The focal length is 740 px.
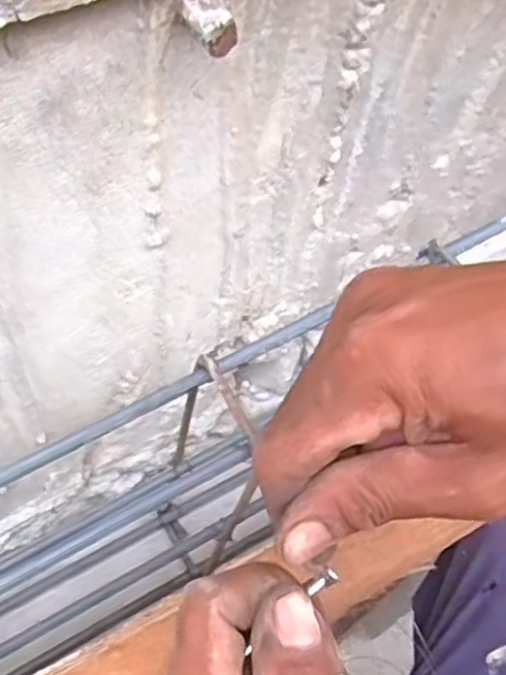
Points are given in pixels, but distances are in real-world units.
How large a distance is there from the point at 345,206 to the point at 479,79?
4.53 inches

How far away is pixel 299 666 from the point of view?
0.219 meters

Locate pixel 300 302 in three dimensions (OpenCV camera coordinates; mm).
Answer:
(37, -28, 603)

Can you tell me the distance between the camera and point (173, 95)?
0.356m

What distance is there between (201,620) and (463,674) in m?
0.401

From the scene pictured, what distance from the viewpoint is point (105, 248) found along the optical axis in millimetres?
402

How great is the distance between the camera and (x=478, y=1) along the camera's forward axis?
0.444 meters

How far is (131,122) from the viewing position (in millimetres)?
351

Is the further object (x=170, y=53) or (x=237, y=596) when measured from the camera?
(x=170, y=53)

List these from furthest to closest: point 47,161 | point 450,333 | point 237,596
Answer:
point 47,161
point 237,596
point 450,333

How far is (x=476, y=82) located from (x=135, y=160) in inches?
10.24

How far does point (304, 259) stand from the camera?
0.559 meters

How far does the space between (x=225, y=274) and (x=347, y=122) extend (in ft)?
0.402

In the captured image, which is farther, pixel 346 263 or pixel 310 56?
pixel 346 263

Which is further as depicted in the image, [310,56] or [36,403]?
[36,403]

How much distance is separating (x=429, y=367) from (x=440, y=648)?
0.442 m

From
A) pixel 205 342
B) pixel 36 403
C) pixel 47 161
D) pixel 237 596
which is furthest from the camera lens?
pixel 205 342

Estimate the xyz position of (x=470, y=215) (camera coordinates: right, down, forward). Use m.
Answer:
(0.183, -0.102, 0.652)

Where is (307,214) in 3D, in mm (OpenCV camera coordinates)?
(36, -83, 512)

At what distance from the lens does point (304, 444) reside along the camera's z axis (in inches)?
8.45

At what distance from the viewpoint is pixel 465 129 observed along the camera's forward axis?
0.545 m

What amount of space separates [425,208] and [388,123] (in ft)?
0.424

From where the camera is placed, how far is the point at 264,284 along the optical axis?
0.546 m
